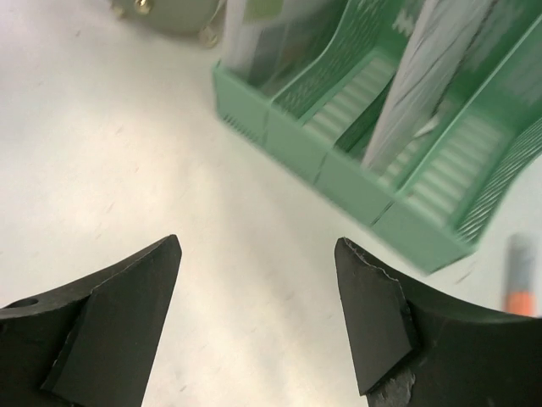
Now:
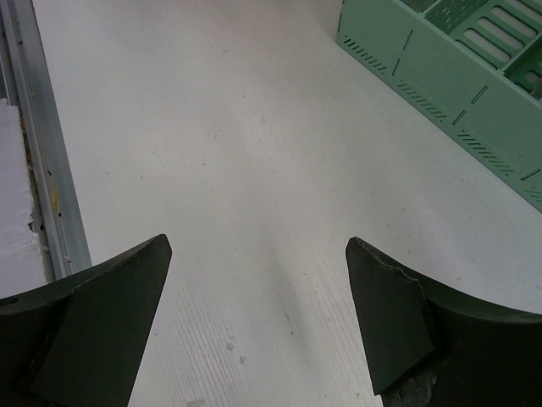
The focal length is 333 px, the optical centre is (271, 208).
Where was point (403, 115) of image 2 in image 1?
[277, 178]
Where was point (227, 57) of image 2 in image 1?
[121, 136]
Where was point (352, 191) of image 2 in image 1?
[235, 248]
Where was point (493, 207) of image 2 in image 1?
hidden
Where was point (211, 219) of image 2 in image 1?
hidden
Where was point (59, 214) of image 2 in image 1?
out of view
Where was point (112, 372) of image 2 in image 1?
on the gripper
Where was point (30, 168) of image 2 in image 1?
out of view
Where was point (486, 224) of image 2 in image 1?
hidden
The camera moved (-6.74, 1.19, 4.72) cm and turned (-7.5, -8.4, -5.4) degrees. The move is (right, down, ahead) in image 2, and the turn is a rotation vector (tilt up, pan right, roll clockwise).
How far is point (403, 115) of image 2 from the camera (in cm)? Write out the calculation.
Match in image 1: (277, 178)
Lens distortion: small
Corrected for the turn = (277, 178) rotated by (7.5, 8.4, 5.4) degrees = (332, 136)
Disparity in x = 332 − 403 = -71 px
Pixels from centre = 332 − 271 = 61 px
Depth = (focal length × move right − pixels from centre × move ahead) ÷ disparity = (333 × (-6.74) − 61 × 4.72) ÷ (-71) = (-2244.42 − 287.92) ÷ (-71) = -2532.34 ÷ (-71) = 35.7 cm
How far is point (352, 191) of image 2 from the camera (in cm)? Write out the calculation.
Match in image 1: (235, 248)
Lens distortion: small
Corrected for the turn = (235, 248) rotated by (7.5, 8.4, 5.4) degrees = (283, 203)
Disparity in x = 283 − 352 = -69 px
Pixels from centre = 283 − 271 = 12 px
Depth = (focal length × move right − pixels from centre × move ahead) ÷ disparity = (333 × (-6.74) − 12 × 4.72) ÷ (-69) = (-2244.42 − 56.64) ÷ (-69) = -2301.06 ÷ (-69) = 33.3 cm
